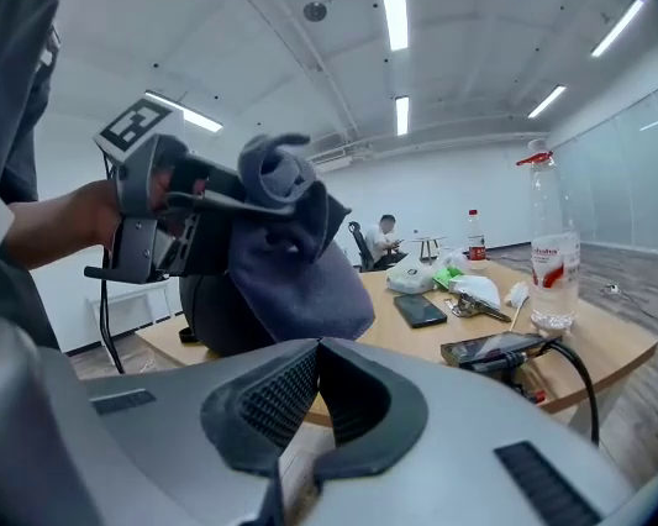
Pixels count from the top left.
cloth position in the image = (x=289, y=242)
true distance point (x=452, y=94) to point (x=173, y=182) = 519cm.
